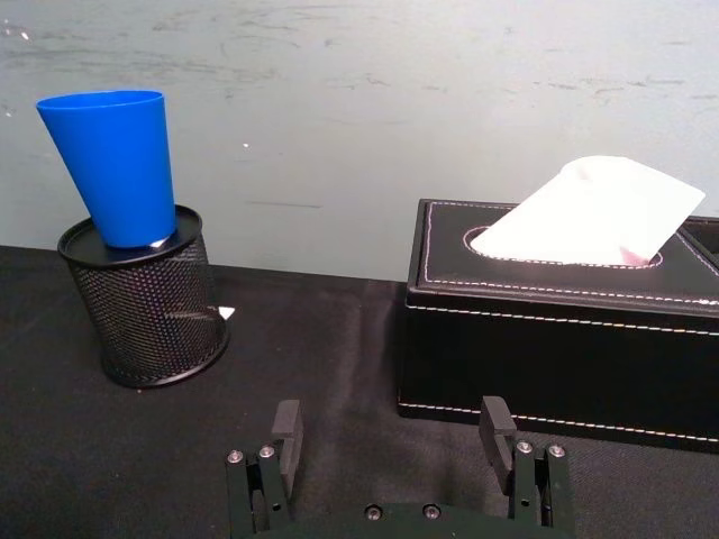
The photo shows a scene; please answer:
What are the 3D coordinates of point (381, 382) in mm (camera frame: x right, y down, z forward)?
(15, 75, 297)

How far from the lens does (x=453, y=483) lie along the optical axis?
9.17 inches

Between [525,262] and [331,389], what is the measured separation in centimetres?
14.6

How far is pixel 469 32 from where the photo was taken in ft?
1.704

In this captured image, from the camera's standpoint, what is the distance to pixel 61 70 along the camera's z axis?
65.0 cm

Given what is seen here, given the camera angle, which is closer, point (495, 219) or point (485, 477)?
point (485, 477)

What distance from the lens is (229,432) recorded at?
26.3 centimetres

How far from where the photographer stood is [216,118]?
0.639 metres

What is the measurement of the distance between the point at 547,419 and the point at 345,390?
0.407 feet

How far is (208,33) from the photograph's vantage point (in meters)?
0.580

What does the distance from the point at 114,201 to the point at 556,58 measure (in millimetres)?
504

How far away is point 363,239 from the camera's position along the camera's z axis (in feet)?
2.282

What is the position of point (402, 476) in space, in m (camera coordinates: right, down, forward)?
(0.024, 0.111, 0.237)

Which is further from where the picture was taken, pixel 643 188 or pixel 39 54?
pixel 39 54

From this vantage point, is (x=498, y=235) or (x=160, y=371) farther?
(x=160, y=371)

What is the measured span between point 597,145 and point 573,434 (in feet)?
1.409

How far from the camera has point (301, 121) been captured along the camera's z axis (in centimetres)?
61.6

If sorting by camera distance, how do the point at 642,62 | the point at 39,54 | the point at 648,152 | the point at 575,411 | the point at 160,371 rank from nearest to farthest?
the point at 575,411, the point at 160,371, the point at 642,62, the point at 648,152, the point at 39,54

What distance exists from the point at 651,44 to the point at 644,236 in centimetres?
37.9

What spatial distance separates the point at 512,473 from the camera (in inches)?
5.33

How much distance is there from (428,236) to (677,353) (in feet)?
0.469

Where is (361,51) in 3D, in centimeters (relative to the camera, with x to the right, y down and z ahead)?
(0.3, -27.6, 55.4)

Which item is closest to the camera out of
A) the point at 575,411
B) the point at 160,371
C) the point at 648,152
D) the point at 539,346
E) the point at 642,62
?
the point at 539,346
